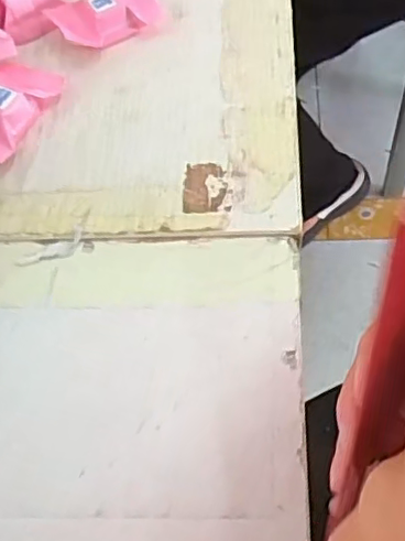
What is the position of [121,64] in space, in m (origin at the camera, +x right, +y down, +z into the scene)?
(-0.041, -0.104, 0.334)

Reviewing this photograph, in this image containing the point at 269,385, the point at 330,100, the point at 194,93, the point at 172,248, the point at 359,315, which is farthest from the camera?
the point at 330,100

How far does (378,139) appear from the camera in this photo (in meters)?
1.244

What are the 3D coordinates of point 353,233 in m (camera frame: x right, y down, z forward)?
(0.259, -0.064, 1.105)

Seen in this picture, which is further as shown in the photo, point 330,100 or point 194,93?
point 330,100

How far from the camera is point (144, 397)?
271mm

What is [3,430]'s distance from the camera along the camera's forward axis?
270 mm

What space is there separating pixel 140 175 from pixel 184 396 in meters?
0.105

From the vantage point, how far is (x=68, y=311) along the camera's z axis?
0.944ft

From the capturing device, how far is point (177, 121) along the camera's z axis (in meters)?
0.318

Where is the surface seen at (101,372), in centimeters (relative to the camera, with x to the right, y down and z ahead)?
(-4.1, 4.2, 27.7)

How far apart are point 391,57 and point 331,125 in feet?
0.548

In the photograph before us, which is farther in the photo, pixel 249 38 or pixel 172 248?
pixel 249 38

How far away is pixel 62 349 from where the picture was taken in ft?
0.924

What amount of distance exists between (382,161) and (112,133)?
93.7cm

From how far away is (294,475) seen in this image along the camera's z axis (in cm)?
25.4

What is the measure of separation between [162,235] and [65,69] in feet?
0.356

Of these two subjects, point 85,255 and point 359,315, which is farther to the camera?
point 359,315

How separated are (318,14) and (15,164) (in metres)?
0.477

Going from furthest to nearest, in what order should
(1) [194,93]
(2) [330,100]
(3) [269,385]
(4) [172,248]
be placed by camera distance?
(2) [330,100] > (1) [194,93] > (4) [172,248] > (3) [269,385]

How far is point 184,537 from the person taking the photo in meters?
0.250

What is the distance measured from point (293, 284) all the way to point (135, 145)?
0.334 ft

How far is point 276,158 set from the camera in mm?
306
